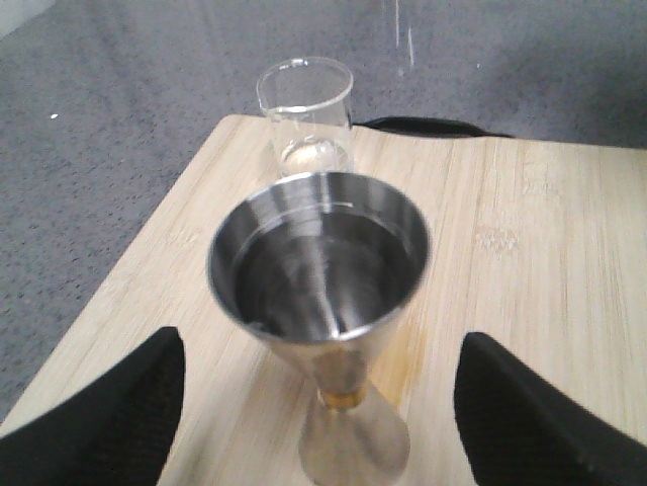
Prompt: Report the depth value at the jigger at (324, 274). Tell me briefly.
Response: 177 mm, roughly.

Prompt: Guess how far the spot at (208, 444) is from the lens. Tell me briefly.
Response: Maybe 194 mm.

Prompt: So how far away from us is the spot at (101, 32) in this picture? Tell me briefly.
Response: Roughly 511 mm from the viewpoint.

Prompt: Which sits in front relative to the camera, the spot at (290, 44) or the spot at (156, 459)? Tell me briefly.
Response: Closer: the spot at (156, 459)

Prompt: Depth to the spot at (525, 57), please. Tell me briefly.
Response: About 396 mm.

Prompt: which is nearer, the spot at (513, 287) or the spot at (499, 24)
Tell me briefly.
Response: Pretty sure it's the spot at (513, 287).

Prompt: Straight-line distance, the spot at (101, 32) to the jigger at (324, 274)? Tell me briefly.
Response: Best guess: 455 mm.

